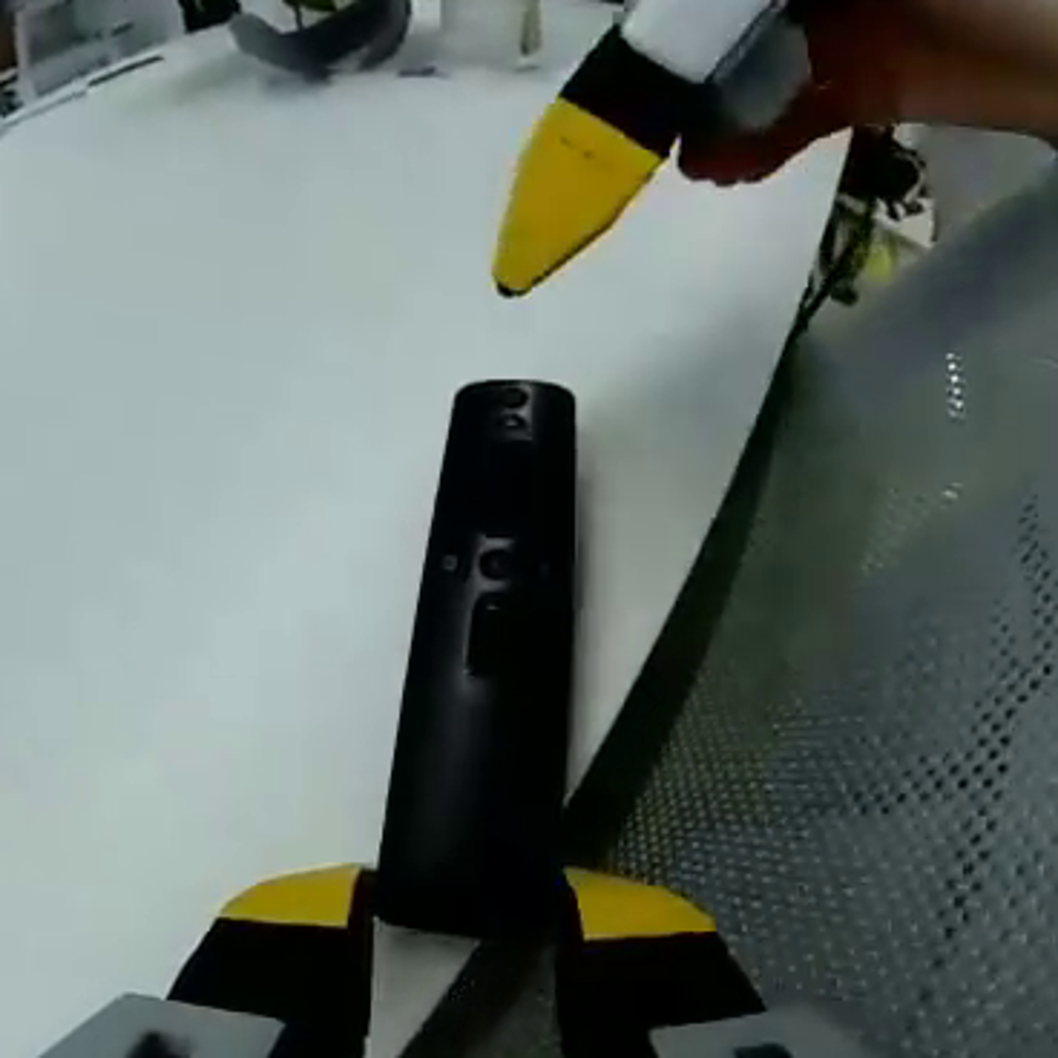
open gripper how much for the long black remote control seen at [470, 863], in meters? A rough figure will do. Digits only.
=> 0.03
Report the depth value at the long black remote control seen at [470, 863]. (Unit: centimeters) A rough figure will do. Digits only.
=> 11
